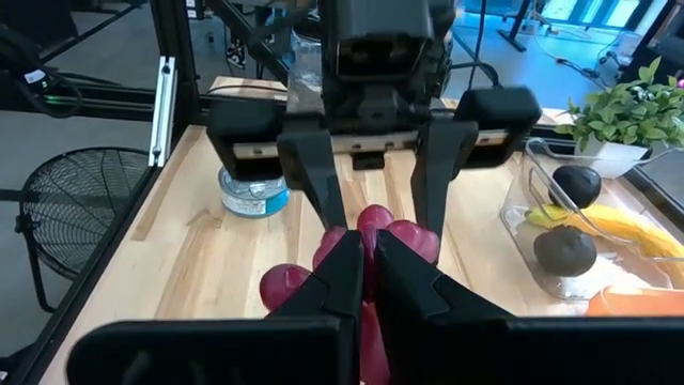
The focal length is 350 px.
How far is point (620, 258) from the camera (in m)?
0.433
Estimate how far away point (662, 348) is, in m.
0.035
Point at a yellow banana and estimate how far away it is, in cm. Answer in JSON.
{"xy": [658, 245], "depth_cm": 41.3}
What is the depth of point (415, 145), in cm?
21.4
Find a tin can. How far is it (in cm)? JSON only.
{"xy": [254, 199], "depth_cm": 39.6}
